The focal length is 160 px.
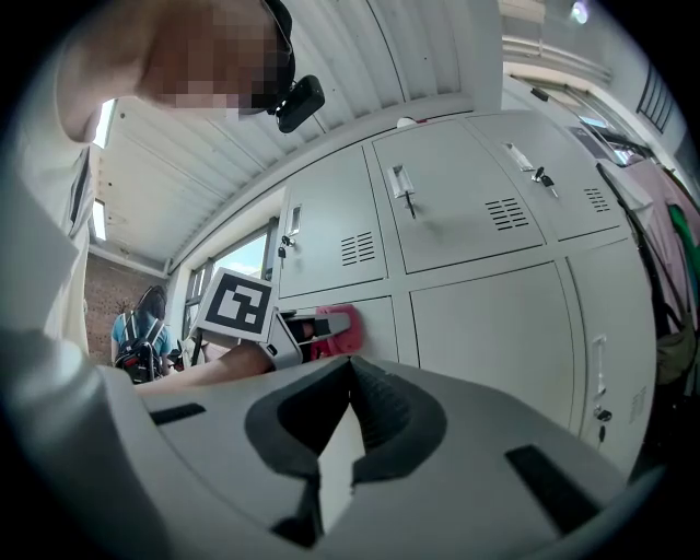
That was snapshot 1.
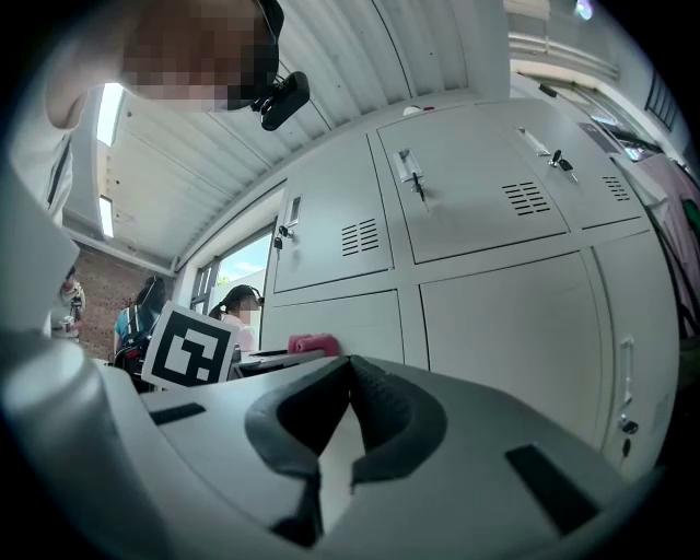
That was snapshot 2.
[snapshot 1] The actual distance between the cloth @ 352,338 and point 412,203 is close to 11 inches.
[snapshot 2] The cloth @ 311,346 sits 8 inches from the camera.
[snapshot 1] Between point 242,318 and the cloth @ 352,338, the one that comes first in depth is point 242,318.
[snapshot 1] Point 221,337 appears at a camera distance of 5 inches.
